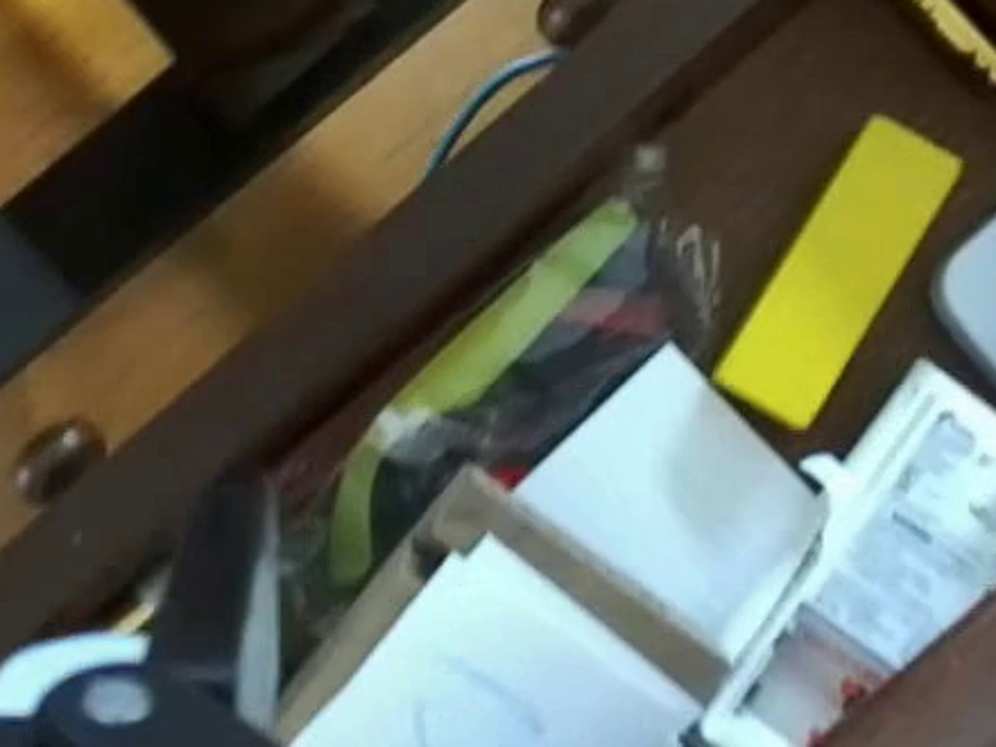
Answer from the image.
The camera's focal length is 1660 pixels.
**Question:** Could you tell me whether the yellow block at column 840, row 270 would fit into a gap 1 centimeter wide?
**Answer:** No

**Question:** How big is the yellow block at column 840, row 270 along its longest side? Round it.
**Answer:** 9 centimeters

